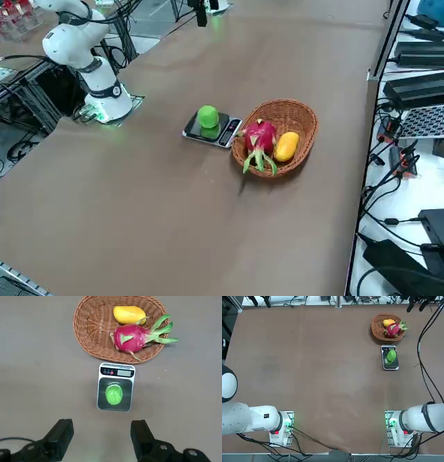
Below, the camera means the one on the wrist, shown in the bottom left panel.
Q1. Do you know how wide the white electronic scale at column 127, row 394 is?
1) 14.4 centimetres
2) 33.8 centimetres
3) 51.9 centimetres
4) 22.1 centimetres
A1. 1)

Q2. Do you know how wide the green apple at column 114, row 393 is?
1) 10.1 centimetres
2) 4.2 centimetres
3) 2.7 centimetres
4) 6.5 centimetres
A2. 4)

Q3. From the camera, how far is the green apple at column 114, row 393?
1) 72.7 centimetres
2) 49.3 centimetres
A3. 2)

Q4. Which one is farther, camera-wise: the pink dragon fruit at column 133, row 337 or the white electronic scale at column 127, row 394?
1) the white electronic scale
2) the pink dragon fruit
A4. 1)

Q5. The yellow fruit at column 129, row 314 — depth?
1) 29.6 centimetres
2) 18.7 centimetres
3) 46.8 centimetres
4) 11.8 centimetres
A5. 3)

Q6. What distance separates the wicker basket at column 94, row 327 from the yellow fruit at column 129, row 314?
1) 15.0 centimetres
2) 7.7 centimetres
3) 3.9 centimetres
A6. 1)

